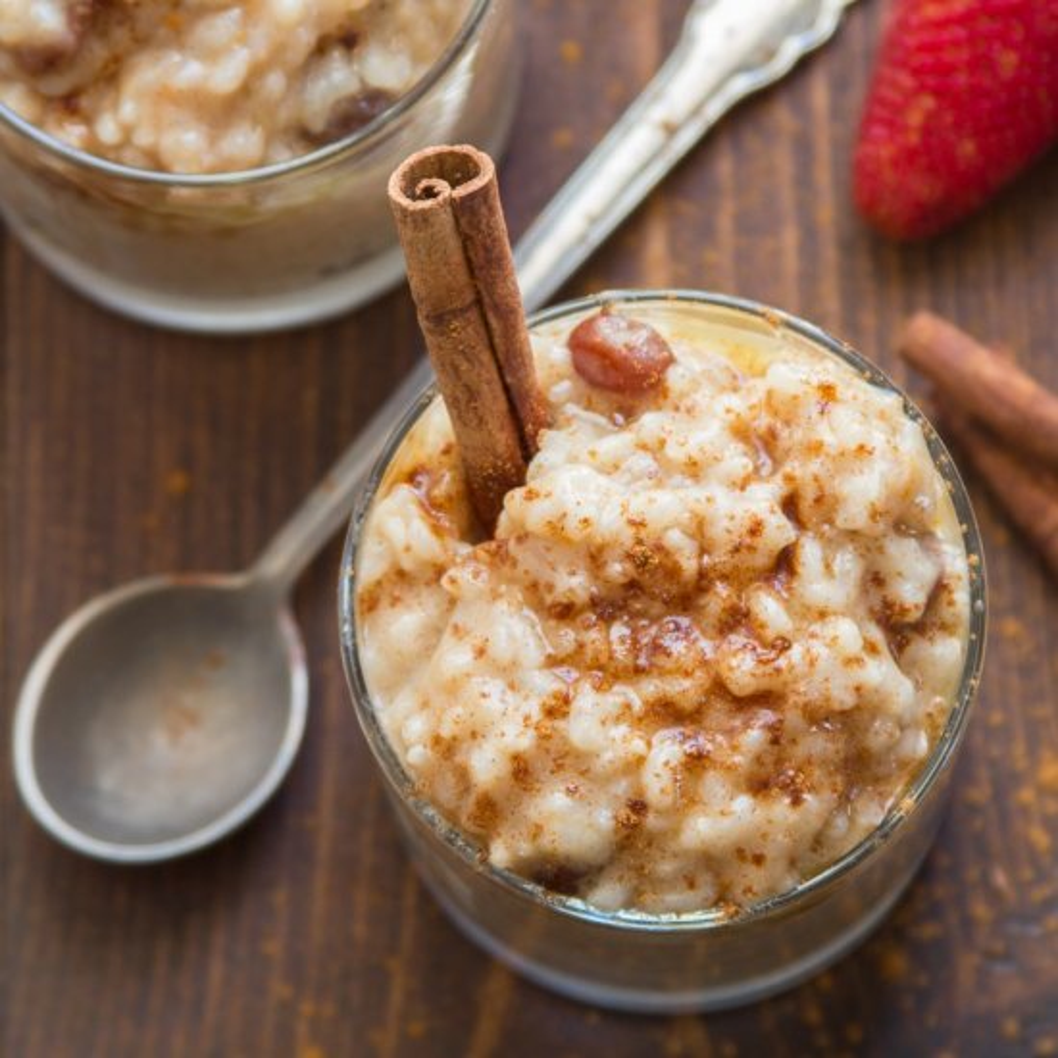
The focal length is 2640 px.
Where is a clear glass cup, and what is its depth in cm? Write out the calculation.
Location: (674, 937)
Endpoints: (633, 1007), (766, 308)
Size in pixels = √((766 - 633)² + (1007 - 308)²) = 712 px
Actual size ≈ 9.3 cm
Distance = focal length · actual size / size in pixels = 2640 · 9.3 / 712 = 34.5 cm
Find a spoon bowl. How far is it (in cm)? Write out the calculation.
Location: (160, 714)
Endpoints: (41, 822), (283, 606)
Size in pixels = √((283 - 41)² + (822 - 606)²) = 324 px
Actual size ≈ 4.9 cm
Distance = focal length · actual size / size in pixels = 2640 · 4.9 / 324 = 39.9 cm
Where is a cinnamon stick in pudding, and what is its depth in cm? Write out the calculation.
Location: (470, 316)
Endpoints: (435, 147), (493, 524)
Size in pixels = √((493 - 435)² + (524 - 147)²) = 381 px
Actual size ≈ 4.6 cm
Distance = focal length · actual size / size in pixels = 2640 · 4.6 / 381 = 31.9 cm
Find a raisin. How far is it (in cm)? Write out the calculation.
Location: (620, 352)
Endpoints: (570, 337), (668, 366)
Size in pixels = √((668 - 570)² + (366 - 337)²) = 102 px
Actual size ≈ 1.3 cm
Distance = focal length · actual size / size in pixels = 2640 · 1.3 / 102 = 33.6 cm
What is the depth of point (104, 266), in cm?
39.2
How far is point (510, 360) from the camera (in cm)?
32.2
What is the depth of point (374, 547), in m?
0.33
